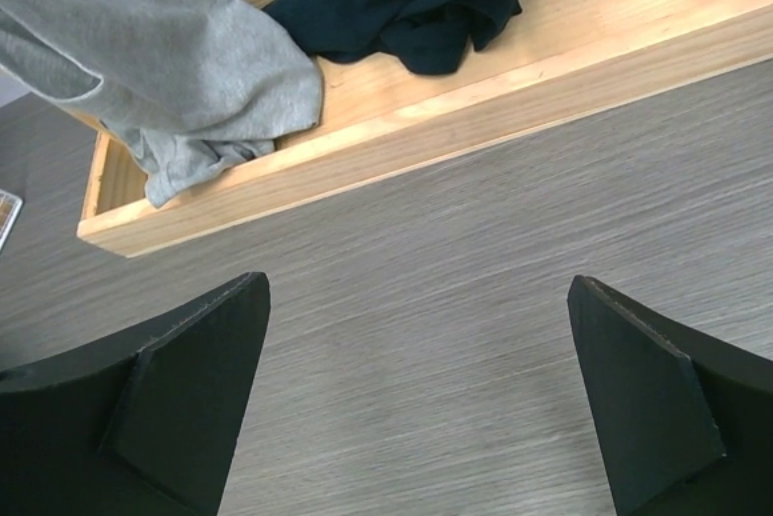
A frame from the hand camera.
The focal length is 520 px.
Q: Which sideways direction, as seen in the image, moves the gripper toward the grey garment at (197, 79)?
A: Left
Q: Moving forward 40 centimetres, would the gripper's fingertips go farther than the grey garment at (197, 79)?
A: Yes
